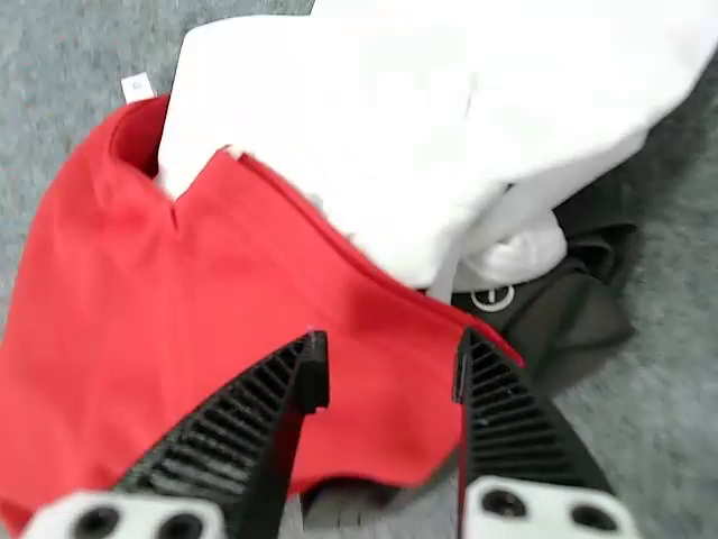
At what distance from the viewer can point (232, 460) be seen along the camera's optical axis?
3.48 inches

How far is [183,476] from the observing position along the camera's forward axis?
0.274 feet

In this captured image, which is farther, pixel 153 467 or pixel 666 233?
pixel 666 233

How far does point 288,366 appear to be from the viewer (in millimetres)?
121

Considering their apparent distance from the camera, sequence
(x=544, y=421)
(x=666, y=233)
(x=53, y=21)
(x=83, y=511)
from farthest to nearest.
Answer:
1. (x=53, y=21)
2. (x=666, y=233)
3. (x=544, y=421)
4. (x=83, y=511)

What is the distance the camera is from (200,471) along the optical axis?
0.085m

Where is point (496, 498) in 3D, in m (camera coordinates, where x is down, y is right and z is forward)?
(0.034, 0.022, 0.075)

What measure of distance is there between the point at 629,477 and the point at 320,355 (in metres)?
0.131

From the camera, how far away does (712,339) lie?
165 millimetres

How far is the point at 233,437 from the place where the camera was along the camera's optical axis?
9.2cm

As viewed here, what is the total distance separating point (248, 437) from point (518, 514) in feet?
0.156

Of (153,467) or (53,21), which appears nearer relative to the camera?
(153,467)

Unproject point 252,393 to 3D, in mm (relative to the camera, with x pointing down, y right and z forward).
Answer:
(28, -19, 109)

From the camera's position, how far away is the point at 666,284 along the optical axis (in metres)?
0.168

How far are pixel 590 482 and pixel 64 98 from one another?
0.319 metres

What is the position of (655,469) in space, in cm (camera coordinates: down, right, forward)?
(7.1, 10.7, 17.6)

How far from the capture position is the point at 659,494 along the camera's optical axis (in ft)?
0.580

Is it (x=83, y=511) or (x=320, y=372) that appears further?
(x=320, y=372)

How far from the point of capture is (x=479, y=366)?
113mm

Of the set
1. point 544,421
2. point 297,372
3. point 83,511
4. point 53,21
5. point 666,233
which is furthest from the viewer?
point 53,21

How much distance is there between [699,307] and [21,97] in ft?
1.190
